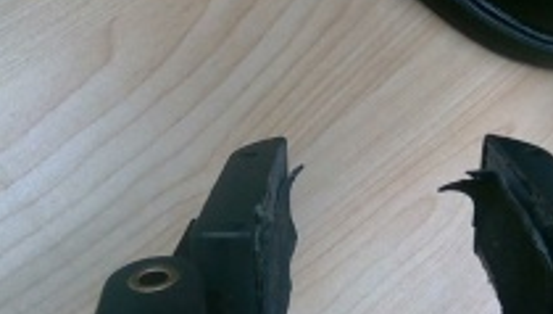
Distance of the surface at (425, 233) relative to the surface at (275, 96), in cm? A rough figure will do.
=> Around 8 centimeters
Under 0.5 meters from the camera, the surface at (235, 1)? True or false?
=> True
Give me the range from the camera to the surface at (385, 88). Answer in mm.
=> Around 233 millimeters
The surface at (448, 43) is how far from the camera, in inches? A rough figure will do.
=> Around 10 inches
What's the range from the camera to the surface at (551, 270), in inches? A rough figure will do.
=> Around 3 inches
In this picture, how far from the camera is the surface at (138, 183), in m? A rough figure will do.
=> Around 0.21 meters
